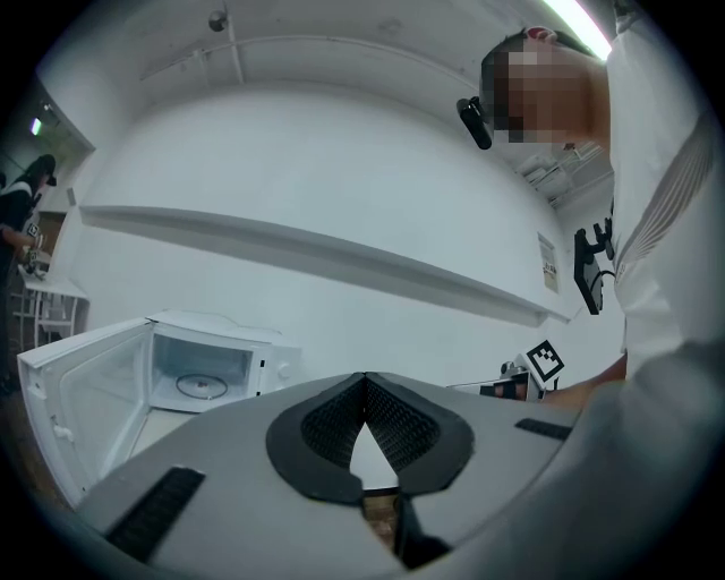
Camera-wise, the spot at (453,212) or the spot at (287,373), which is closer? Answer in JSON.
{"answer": "spot at (287,373)"}
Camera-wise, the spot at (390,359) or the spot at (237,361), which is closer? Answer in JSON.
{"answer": "spot at (237,361)"}
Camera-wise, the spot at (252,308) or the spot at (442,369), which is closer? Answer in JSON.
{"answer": "spot at (252,308)"}
